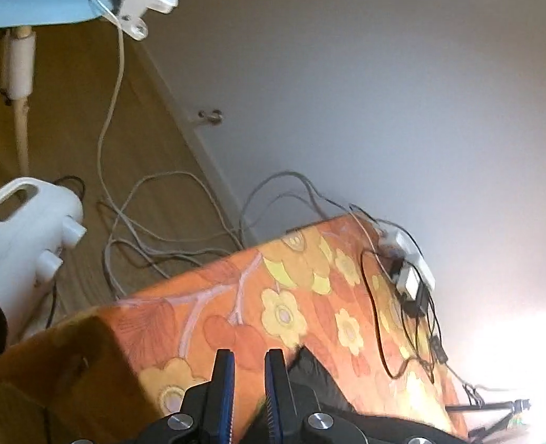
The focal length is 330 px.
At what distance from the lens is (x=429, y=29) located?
55.6 cm

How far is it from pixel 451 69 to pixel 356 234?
0.419 metres

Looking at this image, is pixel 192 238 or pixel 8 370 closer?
pixel 8 370

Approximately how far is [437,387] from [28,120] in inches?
42.87

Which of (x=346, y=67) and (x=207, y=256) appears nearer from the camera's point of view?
(x=346, y=67)

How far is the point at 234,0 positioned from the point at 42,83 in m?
0.572

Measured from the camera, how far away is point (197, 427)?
0.071 metres

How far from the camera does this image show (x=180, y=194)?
813 mm

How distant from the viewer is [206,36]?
0.849 metres

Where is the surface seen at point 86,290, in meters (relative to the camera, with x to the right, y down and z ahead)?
(-0.334, 0.114, 0.507)

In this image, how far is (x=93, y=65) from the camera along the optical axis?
2.711 feet

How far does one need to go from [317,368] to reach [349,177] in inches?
19.87

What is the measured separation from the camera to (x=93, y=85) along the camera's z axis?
30.68 inches

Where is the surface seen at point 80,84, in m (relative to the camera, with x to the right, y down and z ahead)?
(-0.525, -0.414, 0.750)

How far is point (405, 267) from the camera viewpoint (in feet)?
1.987

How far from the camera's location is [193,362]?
0.219 m

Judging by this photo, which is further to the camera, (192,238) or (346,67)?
(192,238)

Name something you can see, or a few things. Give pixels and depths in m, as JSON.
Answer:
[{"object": "white handheld appliance", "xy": [13, 251], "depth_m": 0.249}, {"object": "pants", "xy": [312, 364], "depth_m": 0.305}]
